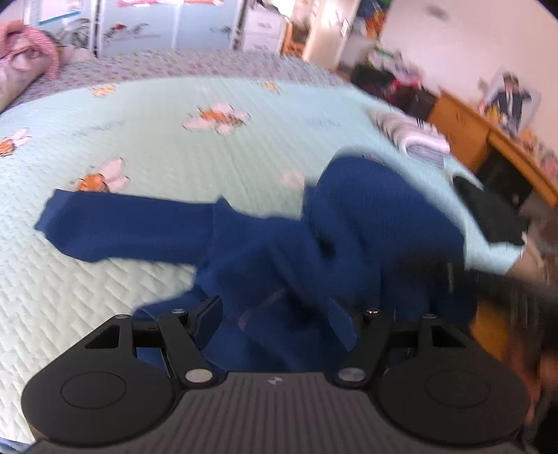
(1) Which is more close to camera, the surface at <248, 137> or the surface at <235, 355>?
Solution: the surface at <235, 355>
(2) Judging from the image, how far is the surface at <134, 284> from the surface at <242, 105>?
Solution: about 56.3 cm
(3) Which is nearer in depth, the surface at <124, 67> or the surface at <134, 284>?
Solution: the surface at <134, 284>
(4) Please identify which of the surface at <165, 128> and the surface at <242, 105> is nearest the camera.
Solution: the surface at <165, 128>
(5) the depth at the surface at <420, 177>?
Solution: about 58.5 cm
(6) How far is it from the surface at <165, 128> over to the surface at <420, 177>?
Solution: about 62.2 cm
